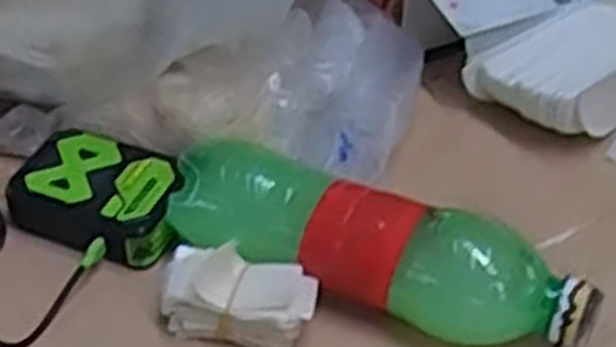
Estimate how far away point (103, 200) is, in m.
0.520
